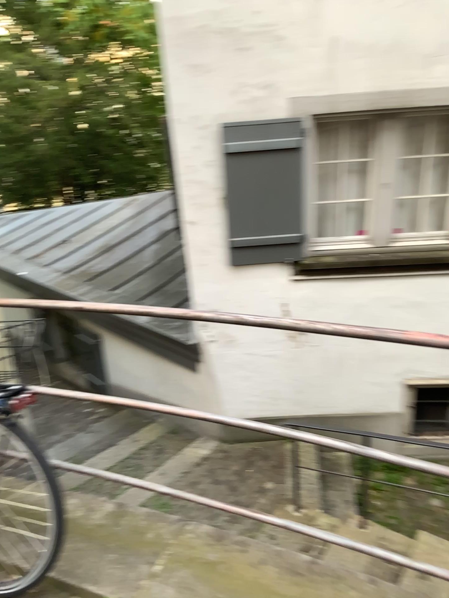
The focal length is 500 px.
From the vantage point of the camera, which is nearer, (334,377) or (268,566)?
(268,566)

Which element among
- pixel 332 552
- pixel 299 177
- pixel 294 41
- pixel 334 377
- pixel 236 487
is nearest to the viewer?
pixel 332 552

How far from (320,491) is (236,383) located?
1252mm

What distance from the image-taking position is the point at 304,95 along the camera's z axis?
12.9 ft

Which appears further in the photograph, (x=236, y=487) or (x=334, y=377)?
(x=334, y=377)

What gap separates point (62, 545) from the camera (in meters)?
1.82

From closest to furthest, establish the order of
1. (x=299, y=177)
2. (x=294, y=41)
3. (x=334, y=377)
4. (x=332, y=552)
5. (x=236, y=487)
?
(x=332, y=552)
(x=294, y=41)
(x=299, y=177)
(x=236, y=487)
(x=334, y=377)

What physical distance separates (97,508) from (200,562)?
0.54 m

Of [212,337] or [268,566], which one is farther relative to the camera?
[212,337]

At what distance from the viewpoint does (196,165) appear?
4126mm

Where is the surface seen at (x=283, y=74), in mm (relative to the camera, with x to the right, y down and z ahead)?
(456, -1753, 3874)

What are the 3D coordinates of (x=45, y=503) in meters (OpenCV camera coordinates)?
(-0.74, 0.84, 2.05)

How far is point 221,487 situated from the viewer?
4446 millimetres

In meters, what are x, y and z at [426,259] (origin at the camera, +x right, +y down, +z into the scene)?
(1.81, -0.35, 4.47)

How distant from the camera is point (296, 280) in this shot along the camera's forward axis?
14.9ft

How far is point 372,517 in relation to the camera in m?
3.83

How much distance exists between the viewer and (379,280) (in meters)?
4.51

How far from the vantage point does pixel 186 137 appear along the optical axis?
13.3ft

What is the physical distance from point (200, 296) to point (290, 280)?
2.74 feet

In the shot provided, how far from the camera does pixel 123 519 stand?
1937mm

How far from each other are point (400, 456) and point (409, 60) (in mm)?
3612

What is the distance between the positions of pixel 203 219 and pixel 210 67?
3.94ft

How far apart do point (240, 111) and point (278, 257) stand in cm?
126
